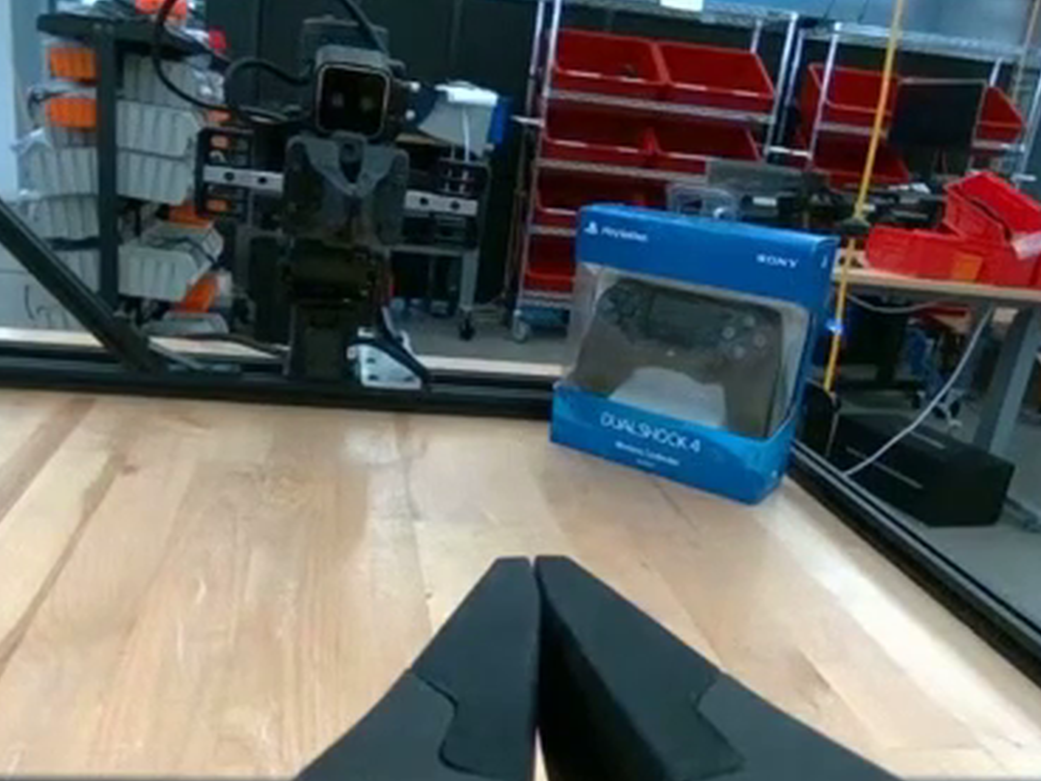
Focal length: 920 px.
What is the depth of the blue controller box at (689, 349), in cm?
64.0
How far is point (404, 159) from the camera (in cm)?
55.4
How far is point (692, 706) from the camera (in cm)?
6.9
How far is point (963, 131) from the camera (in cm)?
339.1
